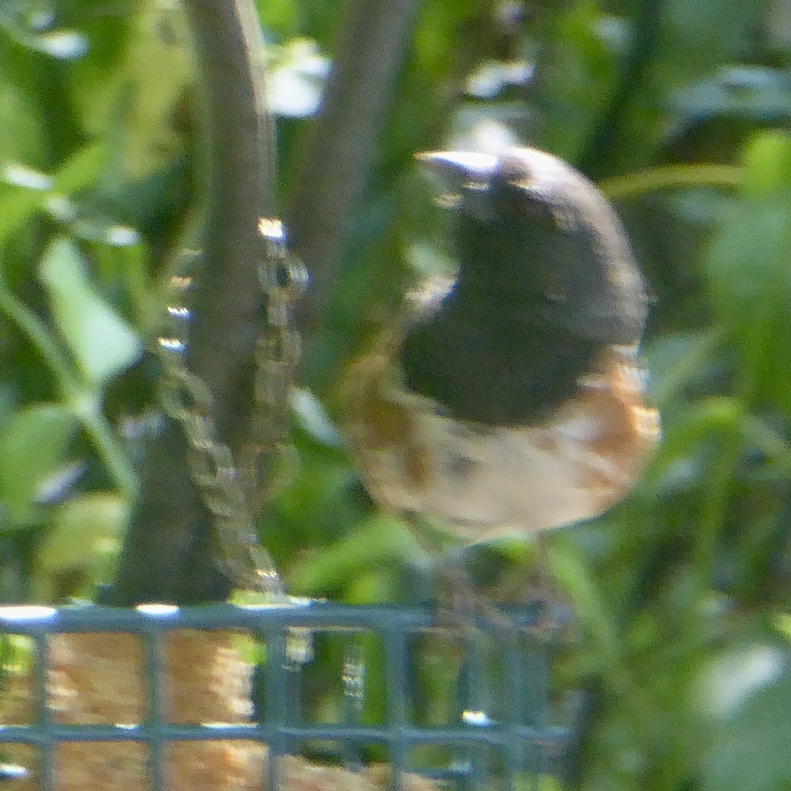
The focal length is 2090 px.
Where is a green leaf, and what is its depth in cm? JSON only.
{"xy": [86, 315], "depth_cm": 47.3}
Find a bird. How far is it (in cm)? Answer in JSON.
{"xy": [509, 359], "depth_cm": 43.6}
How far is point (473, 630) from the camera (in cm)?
40.0
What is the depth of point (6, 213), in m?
0.470
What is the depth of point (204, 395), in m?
0.388
